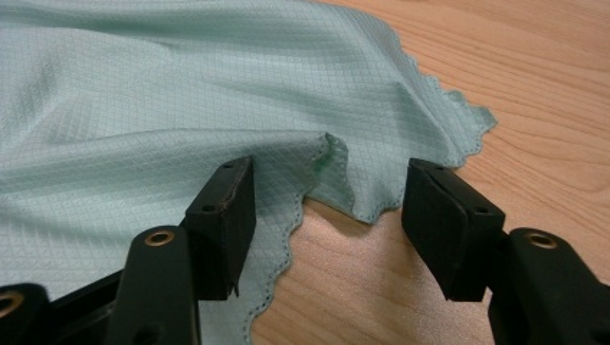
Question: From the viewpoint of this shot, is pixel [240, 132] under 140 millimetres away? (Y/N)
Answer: Y

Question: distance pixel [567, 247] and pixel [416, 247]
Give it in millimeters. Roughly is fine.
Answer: 42 millimetres

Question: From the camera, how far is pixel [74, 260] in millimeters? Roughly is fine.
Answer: 88 millimetres

